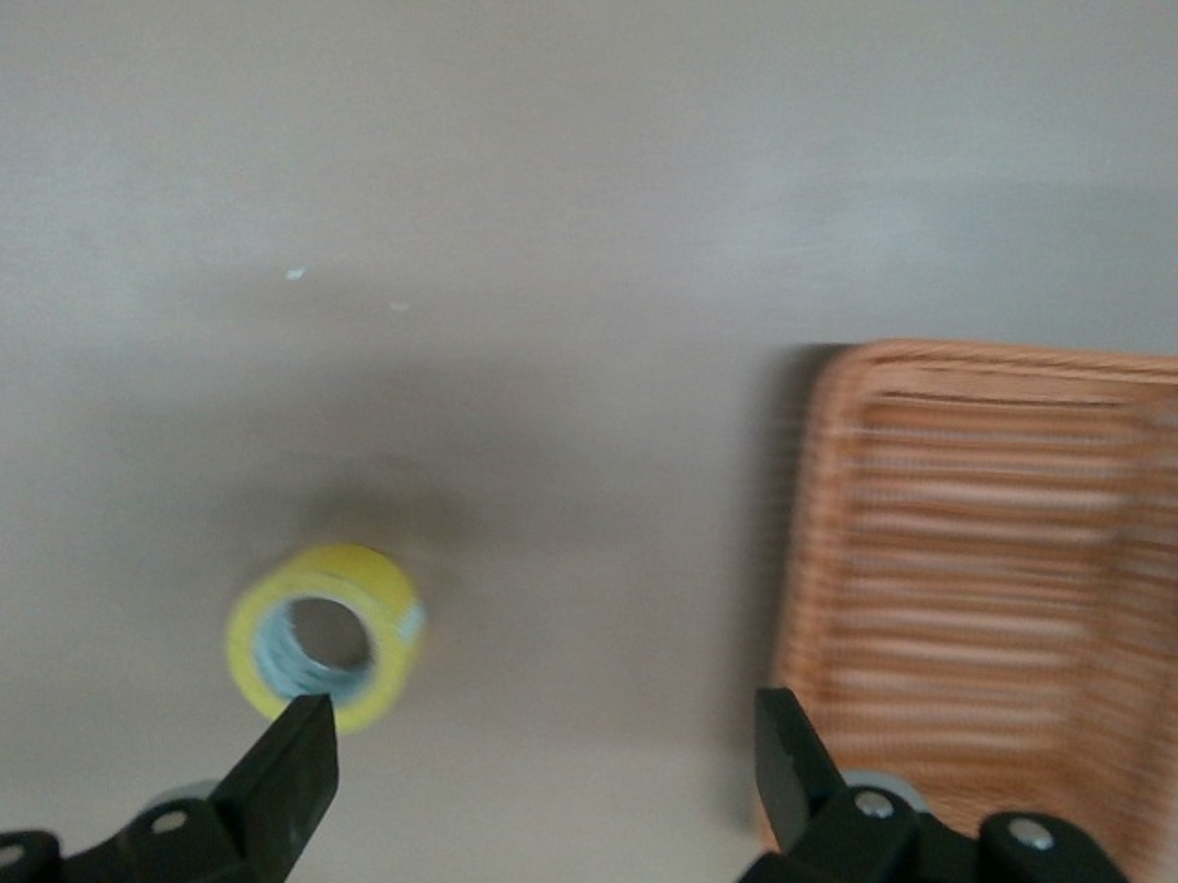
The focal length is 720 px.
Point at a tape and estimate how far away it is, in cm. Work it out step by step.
Position in the image: (271, 666)
Edges: (230, 617), (419, 650)
Span in pixels = √((419 − 230)² + (650 − 617)²) = 192 px
Real span ≈ 11.4 cm
Distance from the camera = focal length × real span ÷ span in pixels = 720 × 11.4 ÷ 192 = 42.8 cm
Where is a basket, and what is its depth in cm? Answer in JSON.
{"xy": [980, 635], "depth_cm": 45.0}
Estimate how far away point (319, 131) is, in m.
0.40
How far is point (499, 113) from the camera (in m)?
0.40
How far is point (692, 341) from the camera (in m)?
0.42
